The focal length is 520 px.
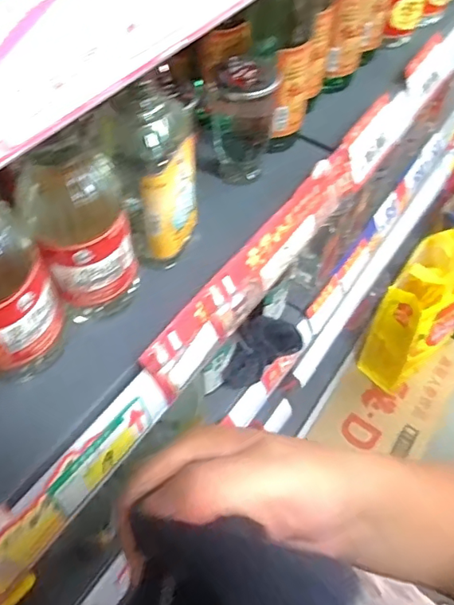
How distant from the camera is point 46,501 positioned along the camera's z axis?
36.2 centimetres

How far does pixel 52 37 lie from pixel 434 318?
126.8 cm

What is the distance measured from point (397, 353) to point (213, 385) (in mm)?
717

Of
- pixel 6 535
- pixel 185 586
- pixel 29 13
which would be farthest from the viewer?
pixel 6 535

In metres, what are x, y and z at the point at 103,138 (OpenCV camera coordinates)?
(-0.083, -0.111, 0.337)

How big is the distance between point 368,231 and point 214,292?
0.54m

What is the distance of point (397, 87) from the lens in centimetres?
61.6

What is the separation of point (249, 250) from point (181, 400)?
0.27m

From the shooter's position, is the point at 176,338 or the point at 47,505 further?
the point at 176,338

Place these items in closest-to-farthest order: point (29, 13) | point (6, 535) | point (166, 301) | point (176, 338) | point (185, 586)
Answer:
1. point (29, 13)
2. point (185, 586)
3. point (6, 535)
4. point (176, 338)
5. point (166, 301)

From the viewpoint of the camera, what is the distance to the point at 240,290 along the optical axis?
1.531ft

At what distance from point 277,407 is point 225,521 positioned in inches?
33.64

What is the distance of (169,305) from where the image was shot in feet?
1.71

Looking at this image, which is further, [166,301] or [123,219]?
[166,301]

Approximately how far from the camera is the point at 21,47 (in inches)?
6.12

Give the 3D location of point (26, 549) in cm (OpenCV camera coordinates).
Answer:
(-13.3, 16.1, 35.6)

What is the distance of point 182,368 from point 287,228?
0.553 ft

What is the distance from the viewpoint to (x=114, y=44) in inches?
6.96

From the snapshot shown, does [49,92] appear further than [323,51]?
No

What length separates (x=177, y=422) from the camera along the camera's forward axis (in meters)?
0.66

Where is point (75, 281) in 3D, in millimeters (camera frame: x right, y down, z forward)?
(-113, -16, 382)

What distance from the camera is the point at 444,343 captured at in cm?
154.3

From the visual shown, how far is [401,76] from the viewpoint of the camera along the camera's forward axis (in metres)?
0.61
